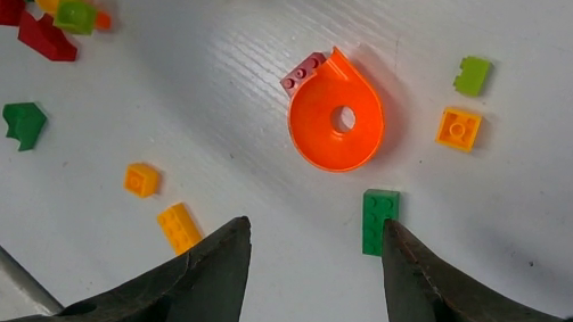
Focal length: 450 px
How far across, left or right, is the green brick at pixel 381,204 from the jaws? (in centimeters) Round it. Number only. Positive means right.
+3
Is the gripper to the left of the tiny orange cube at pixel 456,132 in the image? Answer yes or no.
yes
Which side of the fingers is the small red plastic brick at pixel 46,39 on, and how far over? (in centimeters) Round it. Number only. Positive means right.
-17
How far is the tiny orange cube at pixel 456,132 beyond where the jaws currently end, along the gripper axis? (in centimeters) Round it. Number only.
6
